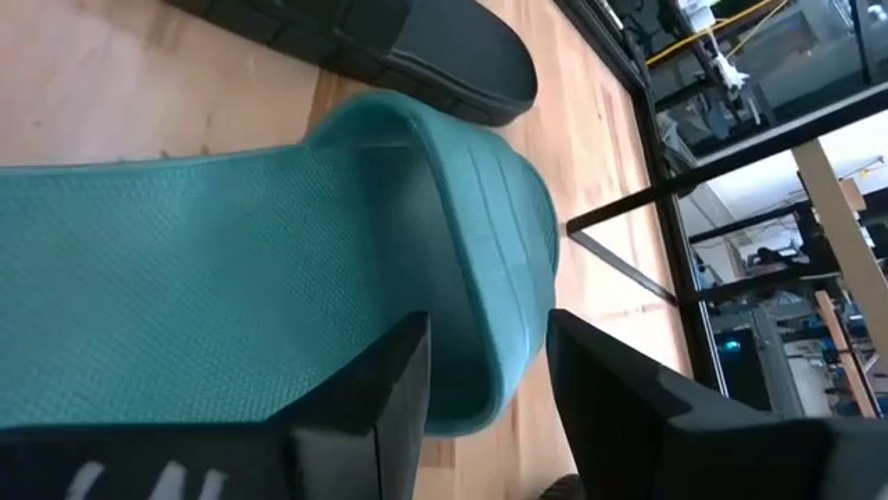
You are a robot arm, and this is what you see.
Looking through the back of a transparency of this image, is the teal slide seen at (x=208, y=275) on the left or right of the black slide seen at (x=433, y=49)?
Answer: Right.
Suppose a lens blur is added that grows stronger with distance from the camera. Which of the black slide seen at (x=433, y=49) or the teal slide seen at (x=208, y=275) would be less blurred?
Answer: The teal slide.
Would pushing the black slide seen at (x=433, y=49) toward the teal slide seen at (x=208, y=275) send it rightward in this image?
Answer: No.
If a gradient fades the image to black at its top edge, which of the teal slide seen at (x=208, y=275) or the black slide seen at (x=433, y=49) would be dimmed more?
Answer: The black slide.
